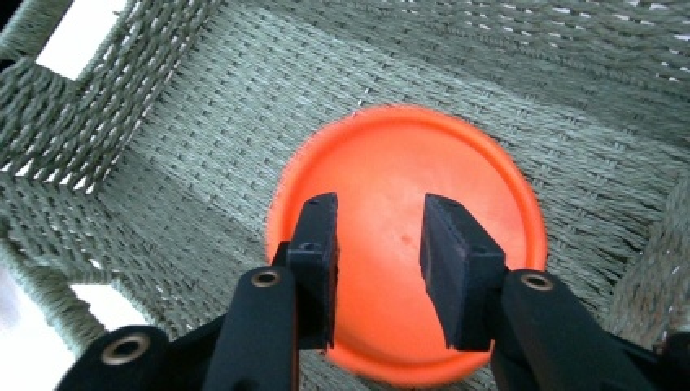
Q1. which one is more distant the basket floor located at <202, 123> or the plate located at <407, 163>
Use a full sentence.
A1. Checking the basket floor located at <202, 123> against the plate located at <407, 163>, the farther from the camera turns out to be the basket floor.

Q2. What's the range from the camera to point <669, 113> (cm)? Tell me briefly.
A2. The image puts point <669, 113> at a depth of 19.0 centimeters.

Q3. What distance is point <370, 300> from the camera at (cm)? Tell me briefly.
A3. The distance from the camera to point <370, 300> is 20.4 centimeters.

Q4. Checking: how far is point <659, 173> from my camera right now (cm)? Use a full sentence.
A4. The distance from the camera to point <659, 173> comes out to 18.6 centimeters.

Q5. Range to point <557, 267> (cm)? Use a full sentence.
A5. From where the picture was taken, point <557, 267> is about 19.1 centimeters away.

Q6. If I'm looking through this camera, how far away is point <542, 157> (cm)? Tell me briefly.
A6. Measured from the camera, point <542, 157> is 20.6 centimeters away.

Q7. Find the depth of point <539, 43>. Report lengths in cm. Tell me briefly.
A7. Point <539, 43> lies at roughly 21.2 centimeters from the camera.

